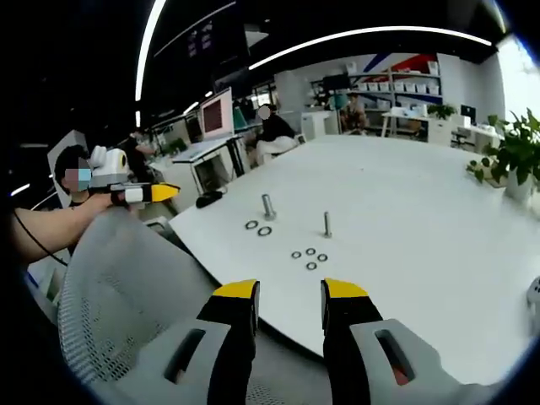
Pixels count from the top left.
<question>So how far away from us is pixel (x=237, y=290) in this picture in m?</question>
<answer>~0.09 m.</answer>
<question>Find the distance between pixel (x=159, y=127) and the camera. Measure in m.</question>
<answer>~4.04 m.</answer>
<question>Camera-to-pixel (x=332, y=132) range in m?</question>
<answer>~4.08 m.</answer>
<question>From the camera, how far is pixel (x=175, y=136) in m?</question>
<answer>~4.16 m.</answer>
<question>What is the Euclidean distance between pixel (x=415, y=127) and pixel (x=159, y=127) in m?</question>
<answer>~7.15 m.</answer>
